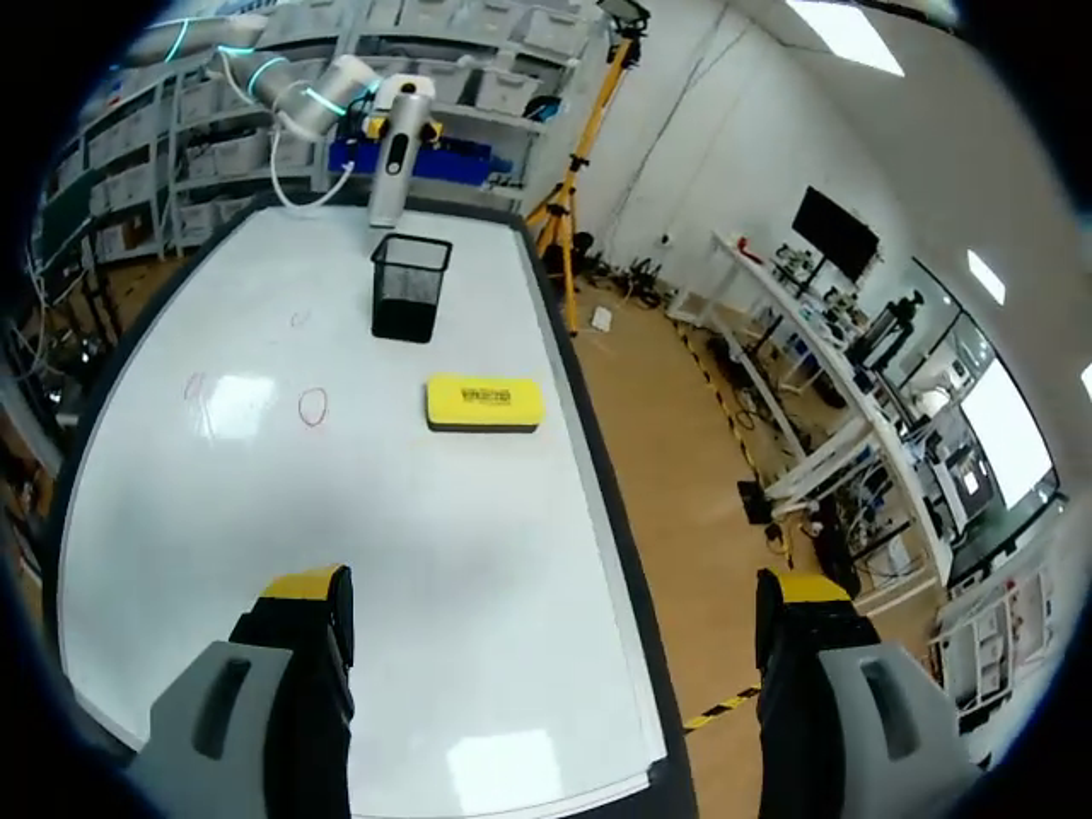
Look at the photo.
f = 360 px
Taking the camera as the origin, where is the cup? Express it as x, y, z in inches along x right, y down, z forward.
[-5.7, -5.1, 12.7]
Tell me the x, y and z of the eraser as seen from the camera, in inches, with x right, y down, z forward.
[-2.5, -0.5, 12.8]
